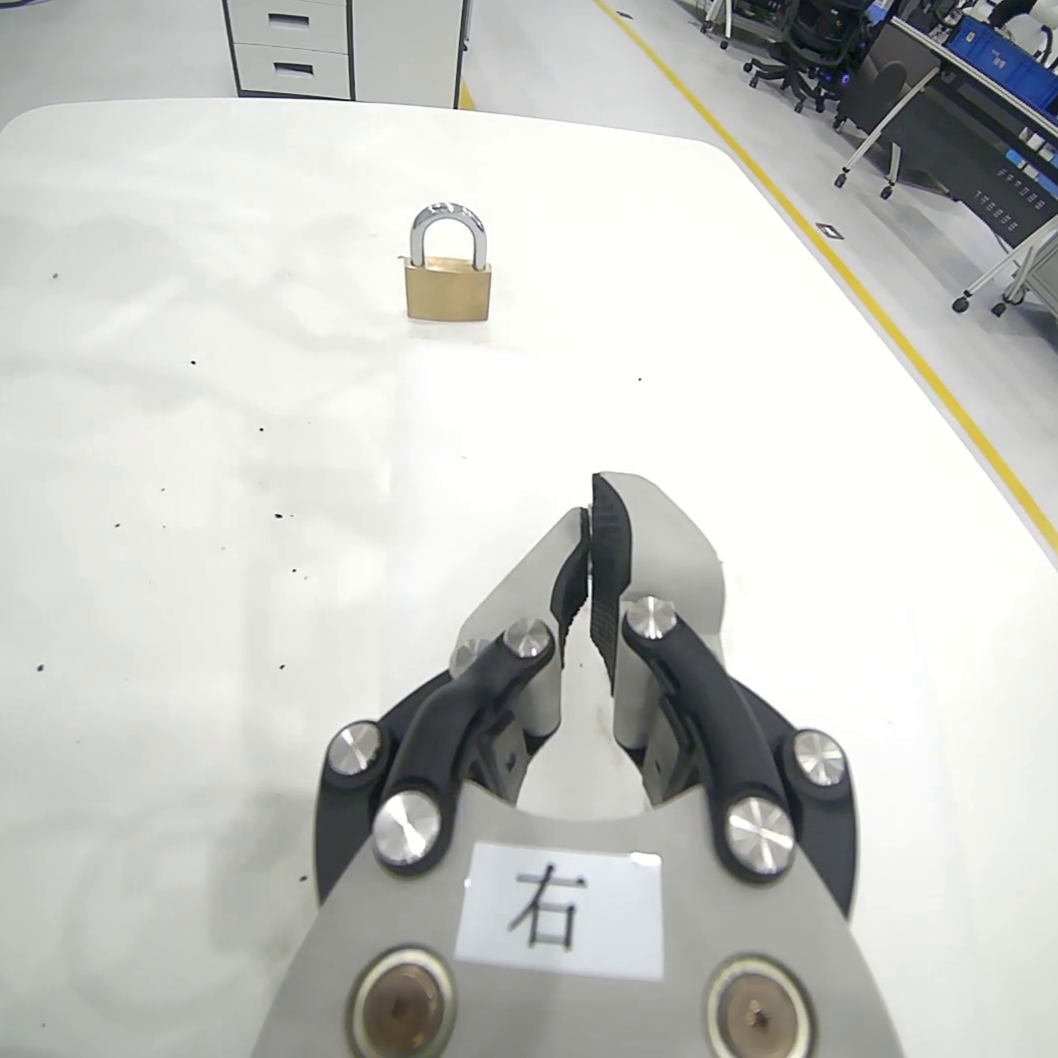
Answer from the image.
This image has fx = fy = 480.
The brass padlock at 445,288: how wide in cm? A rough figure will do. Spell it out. Four centimetres.
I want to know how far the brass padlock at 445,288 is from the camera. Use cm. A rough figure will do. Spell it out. Twenty-five centimetres.
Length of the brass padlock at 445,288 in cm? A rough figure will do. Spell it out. Six centimetres.
